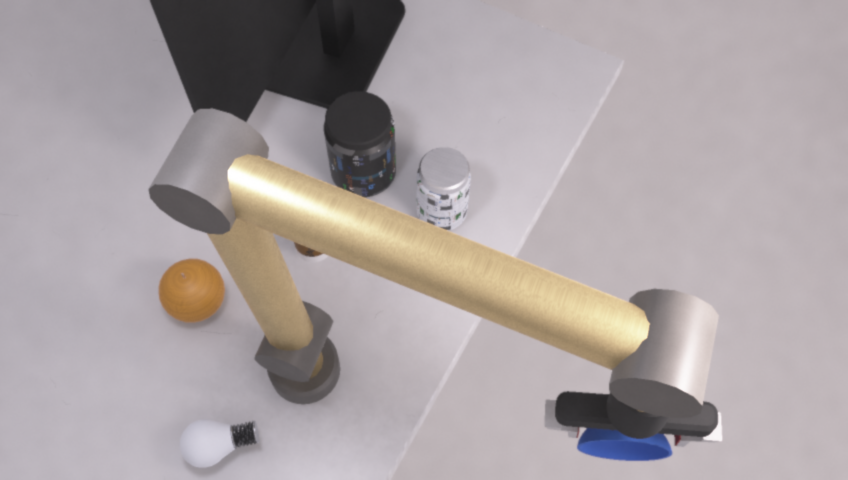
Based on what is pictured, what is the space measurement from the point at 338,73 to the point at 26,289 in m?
0.488

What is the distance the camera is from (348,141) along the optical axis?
3.115 feet

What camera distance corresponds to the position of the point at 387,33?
117.2 centimetres

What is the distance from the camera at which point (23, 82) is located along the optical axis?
3.728 ft

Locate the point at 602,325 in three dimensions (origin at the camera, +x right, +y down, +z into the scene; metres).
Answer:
(0.117, 0.056, 0.536)

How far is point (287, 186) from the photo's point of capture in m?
0.558

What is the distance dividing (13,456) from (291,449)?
0.995 ft

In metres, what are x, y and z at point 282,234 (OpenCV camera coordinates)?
(-0.098, -0.004, 0.568)

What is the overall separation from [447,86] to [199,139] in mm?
626

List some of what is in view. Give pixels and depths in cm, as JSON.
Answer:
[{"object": "bowl", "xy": [623, 447], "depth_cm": 80.3}, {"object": "jar", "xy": [360, 143], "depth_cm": 94.9}]

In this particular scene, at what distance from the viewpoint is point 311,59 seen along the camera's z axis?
114.8 cm

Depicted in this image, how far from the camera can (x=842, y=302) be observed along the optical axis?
1.912 m

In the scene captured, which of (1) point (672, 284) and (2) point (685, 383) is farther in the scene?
(1) point (672, 284)

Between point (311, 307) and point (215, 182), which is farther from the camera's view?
point (311, 307)

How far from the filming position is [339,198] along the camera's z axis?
0.559 metres

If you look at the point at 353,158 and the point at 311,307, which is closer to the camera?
the point at 311,307

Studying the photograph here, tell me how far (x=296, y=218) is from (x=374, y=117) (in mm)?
432

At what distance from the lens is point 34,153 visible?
108.1cm
